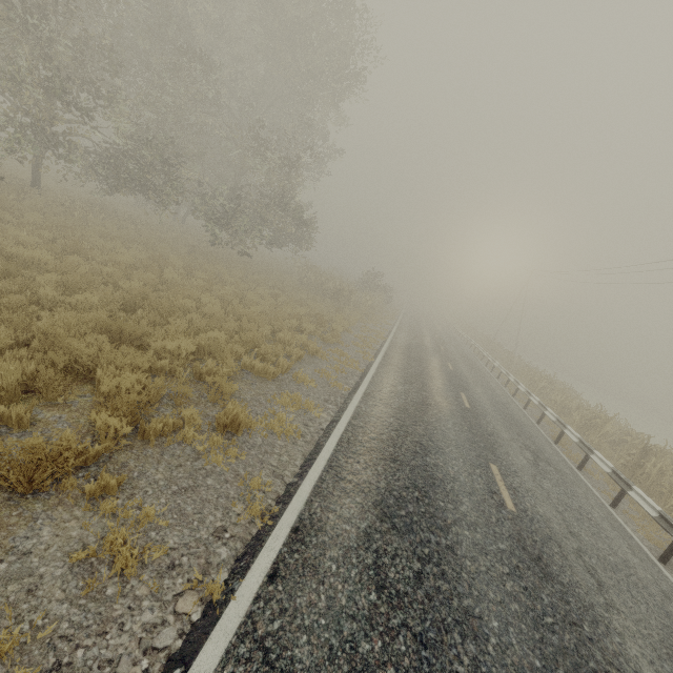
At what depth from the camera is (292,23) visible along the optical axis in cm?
1769

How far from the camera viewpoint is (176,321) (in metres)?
8.27

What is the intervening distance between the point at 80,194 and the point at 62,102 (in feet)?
36.9

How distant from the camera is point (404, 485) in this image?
584cm

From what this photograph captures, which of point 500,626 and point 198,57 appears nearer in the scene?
point 500,626

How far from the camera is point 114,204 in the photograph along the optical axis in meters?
24.5

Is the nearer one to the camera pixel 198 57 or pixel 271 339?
pixel 271 339

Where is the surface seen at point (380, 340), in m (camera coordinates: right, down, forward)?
(2.43, 0.20, 18.70)

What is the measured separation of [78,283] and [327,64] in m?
18.0

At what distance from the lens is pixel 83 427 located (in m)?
4.46

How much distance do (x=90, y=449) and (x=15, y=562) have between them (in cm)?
121

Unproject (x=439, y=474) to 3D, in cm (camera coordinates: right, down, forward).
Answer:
(202, 272, 663)

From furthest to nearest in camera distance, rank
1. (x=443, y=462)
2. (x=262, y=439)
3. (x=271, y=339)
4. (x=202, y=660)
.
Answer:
(x=271, y=339), (x=443, y=462), (x=262, y=439), (x=202, y=660)

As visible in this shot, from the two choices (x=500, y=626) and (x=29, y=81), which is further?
(x=29, y=81)

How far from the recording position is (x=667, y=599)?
5914 millimetres

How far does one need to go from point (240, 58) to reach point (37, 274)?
60.2 feet

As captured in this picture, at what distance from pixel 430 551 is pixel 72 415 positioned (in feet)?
17.1

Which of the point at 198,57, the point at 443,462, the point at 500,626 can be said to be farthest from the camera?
the point at 198,57

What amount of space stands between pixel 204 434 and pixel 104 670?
2910mm

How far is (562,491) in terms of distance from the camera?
27.8 feet

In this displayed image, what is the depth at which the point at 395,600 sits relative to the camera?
3666 mm

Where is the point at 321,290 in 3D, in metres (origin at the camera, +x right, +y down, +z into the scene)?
(-1.10, -3.30, 24.30)

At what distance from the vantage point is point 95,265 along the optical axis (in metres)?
10.0
